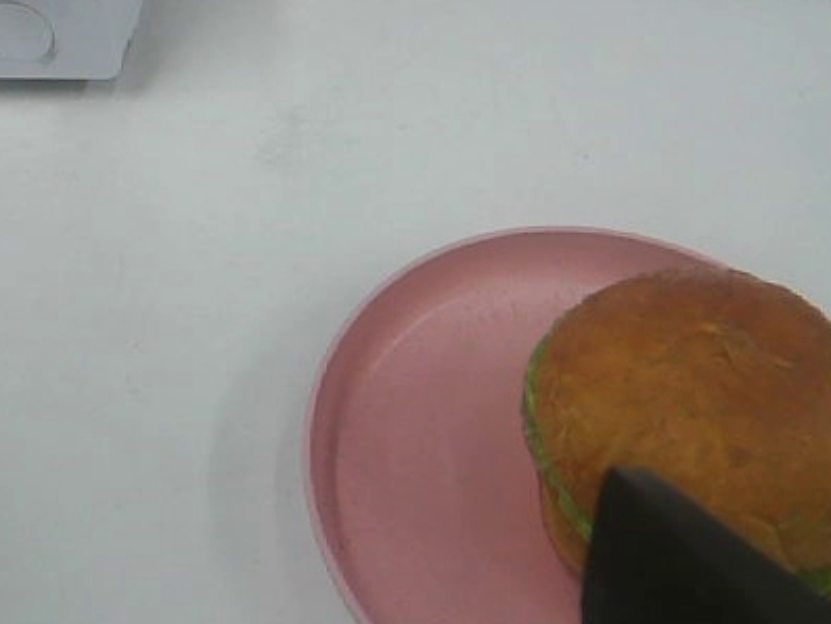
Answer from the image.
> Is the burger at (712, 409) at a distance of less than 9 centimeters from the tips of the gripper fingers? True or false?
False.
